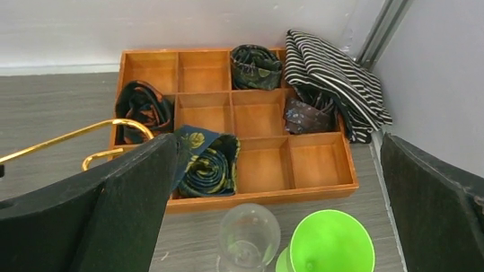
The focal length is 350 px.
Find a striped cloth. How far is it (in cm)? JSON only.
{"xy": [316, 65], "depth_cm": 52.3}
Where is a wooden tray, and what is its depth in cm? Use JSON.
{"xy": [284, 167], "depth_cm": 54.8}
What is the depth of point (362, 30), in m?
0.650
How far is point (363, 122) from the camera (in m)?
0.586
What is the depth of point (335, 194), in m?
0.518
